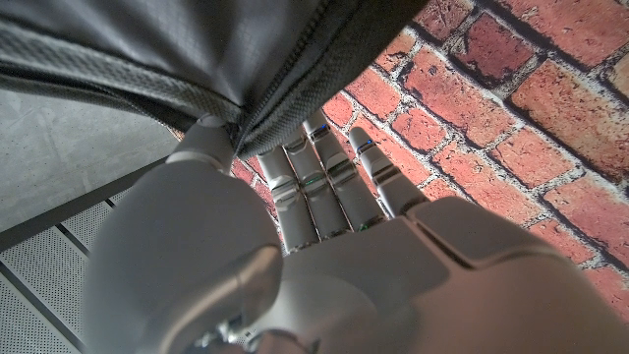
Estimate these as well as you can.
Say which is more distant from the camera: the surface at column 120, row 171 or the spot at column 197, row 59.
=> surface at column 120, row 171
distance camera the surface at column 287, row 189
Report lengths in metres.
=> 0.122
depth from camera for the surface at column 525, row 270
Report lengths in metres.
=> 0.051
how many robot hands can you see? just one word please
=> one
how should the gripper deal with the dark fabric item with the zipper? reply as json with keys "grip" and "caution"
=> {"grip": "pinch a fold of the fabric firmly between the thumb and fingers", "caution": "avoid snagging the fingers on the zipper"}
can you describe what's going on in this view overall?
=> a silvery-grey robot hand is reaching up to a dark fabric item with a zipper along its edge. behind it there's a red brick-patterned surface on the right, and a plain grey surface and a perforated light panel on the left.
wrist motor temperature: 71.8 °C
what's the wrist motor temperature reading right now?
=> the wrist motor is reading 71.8 °c.
